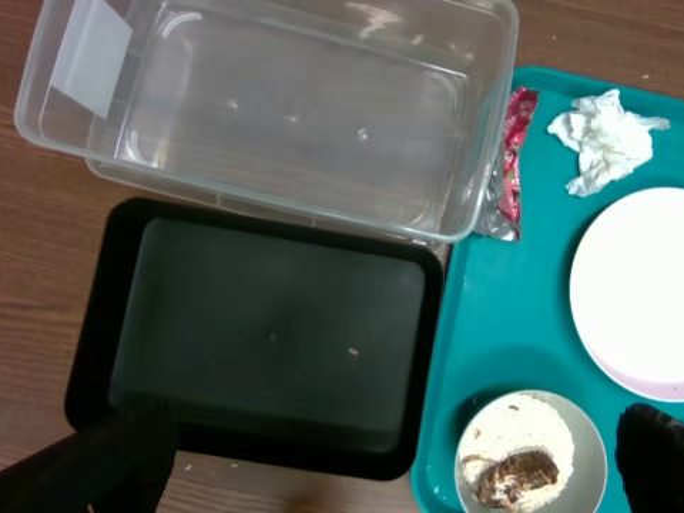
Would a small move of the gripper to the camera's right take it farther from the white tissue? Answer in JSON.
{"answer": "no"}
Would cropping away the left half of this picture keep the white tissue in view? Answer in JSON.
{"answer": "yes"}
